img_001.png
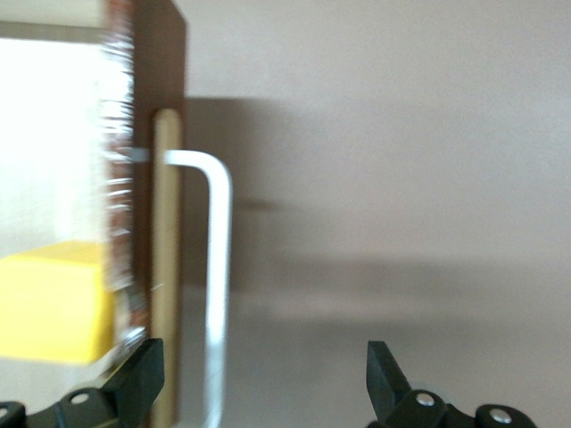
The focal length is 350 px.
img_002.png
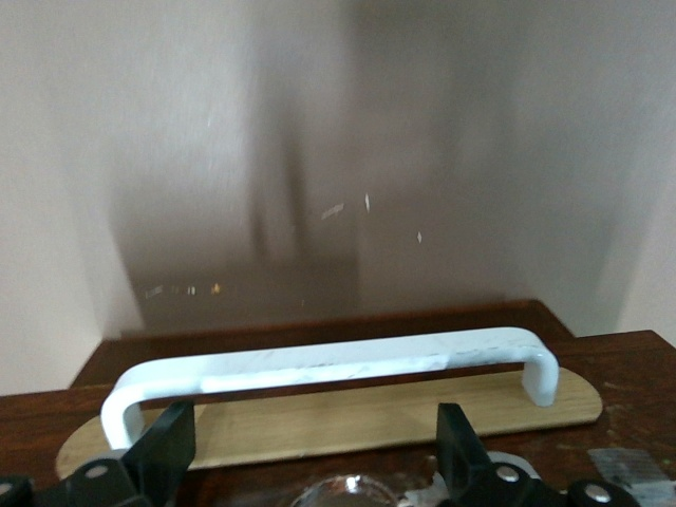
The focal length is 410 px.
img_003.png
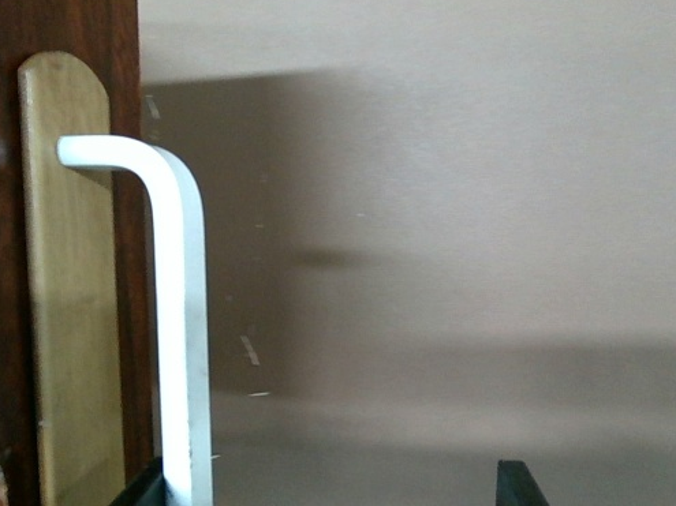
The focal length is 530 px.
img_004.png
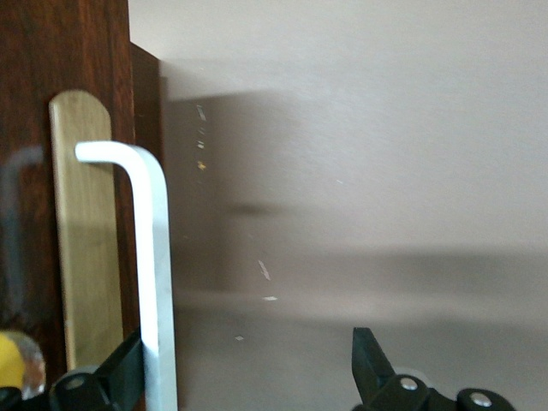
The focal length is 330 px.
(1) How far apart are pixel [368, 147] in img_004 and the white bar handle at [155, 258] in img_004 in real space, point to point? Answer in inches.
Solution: 7.1 in
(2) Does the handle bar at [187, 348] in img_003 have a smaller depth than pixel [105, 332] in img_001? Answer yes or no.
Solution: yes
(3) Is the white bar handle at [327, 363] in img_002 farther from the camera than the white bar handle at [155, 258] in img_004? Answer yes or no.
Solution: yes
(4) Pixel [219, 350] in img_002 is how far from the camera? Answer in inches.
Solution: 11.3 in
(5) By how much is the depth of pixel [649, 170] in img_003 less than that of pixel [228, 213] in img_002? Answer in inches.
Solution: 1.6 in
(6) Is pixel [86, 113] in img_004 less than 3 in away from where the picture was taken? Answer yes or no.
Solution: no
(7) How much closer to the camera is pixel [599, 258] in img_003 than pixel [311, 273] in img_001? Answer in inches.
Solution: 3.3 in
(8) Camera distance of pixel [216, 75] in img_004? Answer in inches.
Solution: 10.8 in
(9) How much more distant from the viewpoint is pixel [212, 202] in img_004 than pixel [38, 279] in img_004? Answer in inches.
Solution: 6.0 in
